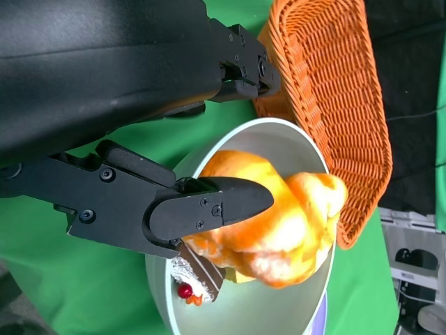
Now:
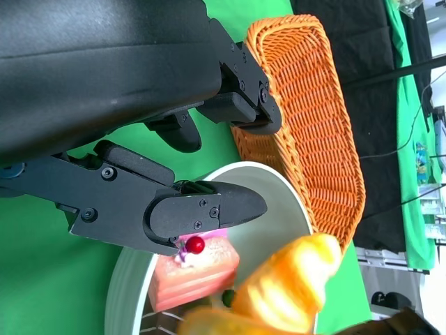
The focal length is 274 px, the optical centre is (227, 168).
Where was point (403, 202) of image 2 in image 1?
[437, 164]
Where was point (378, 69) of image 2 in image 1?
[424, 17]
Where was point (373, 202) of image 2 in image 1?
[405, 164]
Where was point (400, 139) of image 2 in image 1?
[441, 98]
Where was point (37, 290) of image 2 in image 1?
[88, 264]
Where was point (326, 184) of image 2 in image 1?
[351, 155]
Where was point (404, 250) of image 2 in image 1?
[433, 212]
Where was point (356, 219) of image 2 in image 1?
[380, 192]
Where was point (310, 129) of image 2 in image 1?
[337, 99]
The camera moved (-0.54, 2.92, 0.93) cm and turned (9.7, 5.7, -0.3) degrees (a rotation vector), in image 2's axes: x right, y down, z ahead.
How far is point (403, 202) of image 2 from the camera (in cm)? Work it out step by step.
Same point in image 1: (437, 164)
Lens distortion: small
Corrected for the turn = (437, 164) rotated by (-9.7, -5.7, 0.3) degrees = (399, 210)
Parallax in y = 210 − 202 = 8 px, too small to triangulate
Depth by eye ≈ 87.1 cm
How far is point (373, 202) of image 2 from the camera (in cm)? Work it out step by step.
Same point in image 1: (405, 164)
Lens distortion: small
Corrected for the turn = (405, 164) rotated by (-9.7, -5.7, 0.3) degrees = (370, 210)
Parallax in y = 210 − 202 = 8 px, too small to triangulate
Depth by eye ≈ 92.0 cm
